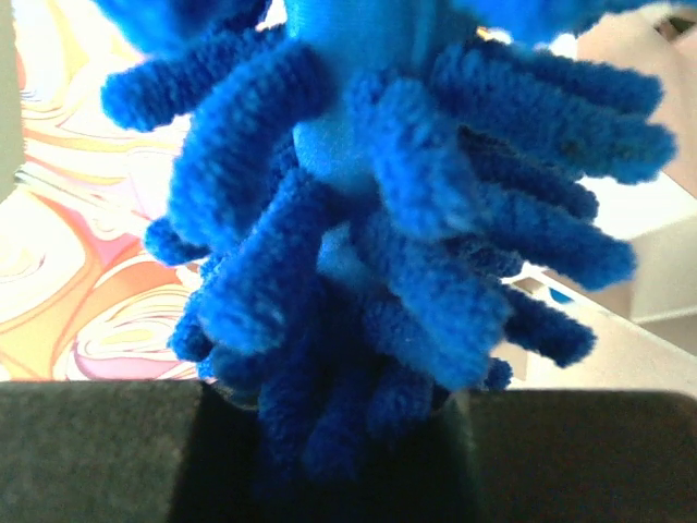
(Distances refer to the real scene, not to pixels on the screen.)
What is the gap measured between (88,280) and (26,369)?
0.211 meters

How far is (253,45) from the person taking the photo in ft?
0.260

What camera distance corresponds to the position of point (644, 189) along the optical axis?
0.286 meters

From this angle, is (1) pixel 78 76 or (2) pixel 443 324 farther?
(1) pixel 78 76

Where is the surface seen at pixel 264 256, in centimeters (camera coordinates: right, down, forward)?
(-1.2, -0.1, 6.3)

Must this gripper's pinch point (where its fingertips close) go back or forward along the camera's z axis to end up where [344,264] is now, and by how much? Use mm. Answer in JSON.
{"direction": "back", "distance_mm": 64}

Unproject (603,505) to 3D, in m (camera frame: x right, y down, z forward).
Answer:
(0.018, 0.016, 0.029)

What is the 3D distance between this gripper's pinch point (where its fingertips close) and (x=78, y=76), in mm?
875

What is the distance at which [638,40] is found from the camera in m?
0.292

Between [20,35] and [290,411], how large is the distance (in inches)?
37.02

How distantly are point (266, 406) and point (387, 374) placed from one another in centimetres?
2.6

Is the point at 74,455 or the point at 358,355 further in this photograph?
the point at 358,355

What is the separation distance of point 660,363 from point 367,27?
55.5cm

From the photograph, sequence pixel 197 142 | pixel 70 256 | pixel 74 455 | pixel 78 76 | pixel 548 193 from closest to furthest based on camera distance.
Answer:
pixel 74 455, pixel 197 142, pixel 548 193, pixel 78 76, pixel 70 256

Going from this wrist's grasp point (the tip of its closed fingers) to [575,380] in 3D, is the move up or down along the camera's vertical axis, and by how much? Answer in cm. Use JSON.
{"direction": "down", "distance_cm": 13.4}

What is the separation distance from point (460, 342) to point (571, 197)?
0.146 feet

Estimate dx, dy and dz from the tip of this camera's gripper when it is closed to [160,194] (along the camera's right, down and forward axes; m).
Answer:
(-0.420, -0.179, 0.819)

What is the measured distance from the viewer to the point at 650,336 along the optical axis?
41.0 cm

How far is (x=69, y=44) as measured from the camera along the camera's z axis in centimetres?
73.8

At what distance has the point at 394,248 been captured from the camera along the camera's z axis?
0.074 meters

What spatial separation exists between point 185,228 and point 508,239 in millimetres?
56

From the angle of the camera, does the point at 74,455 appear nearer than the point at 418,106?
Yes

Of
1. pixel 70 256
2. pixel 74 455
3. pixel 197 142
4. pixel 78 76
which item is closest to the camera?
pixel 74 455

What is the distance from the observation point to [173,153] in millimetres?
904

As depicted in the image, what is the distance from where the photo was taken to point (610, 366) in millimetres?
531

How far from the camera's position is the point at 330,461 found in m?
0.074

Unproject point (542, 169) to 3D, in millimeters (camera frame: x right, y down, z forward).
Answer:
(40, -20, 88)
